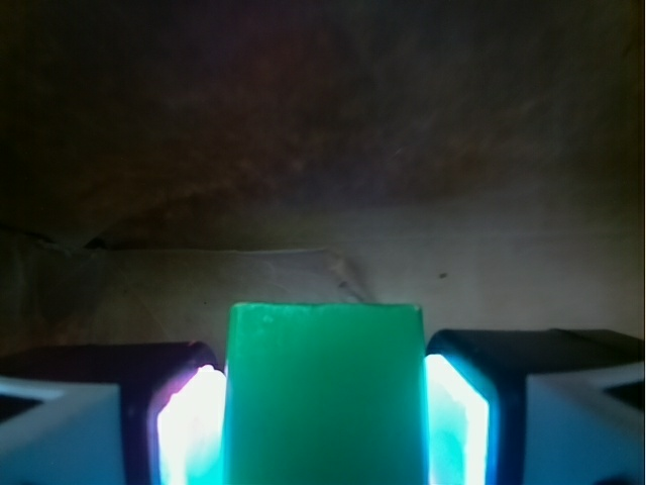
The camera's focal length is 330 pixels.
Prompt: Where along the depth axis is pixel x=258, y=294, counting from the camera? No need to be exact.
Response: approx. 15 centimetres

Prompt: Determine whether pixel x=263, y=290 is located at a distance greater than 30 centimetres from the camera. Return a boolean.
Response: false

